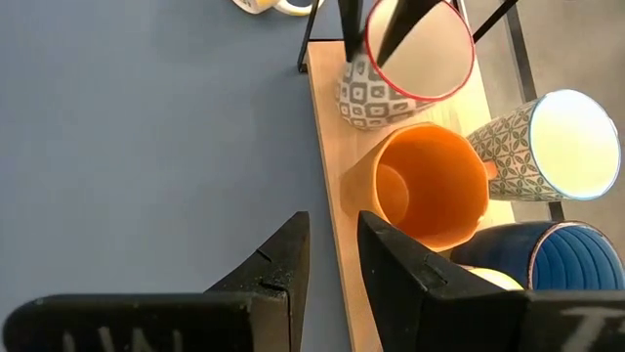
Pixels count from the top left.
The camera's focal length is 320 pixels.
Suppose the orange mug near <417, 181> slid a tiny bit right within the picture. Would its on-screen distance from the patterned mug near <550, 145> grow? No
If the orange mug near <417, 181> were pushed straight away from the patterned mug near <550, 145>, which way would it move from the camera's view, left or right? Left
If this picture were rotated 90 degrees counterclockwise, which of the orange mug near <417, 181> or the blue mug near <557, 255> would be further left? The orange mug
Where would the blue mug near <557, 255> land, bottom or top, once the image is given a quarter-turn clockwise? Bottom
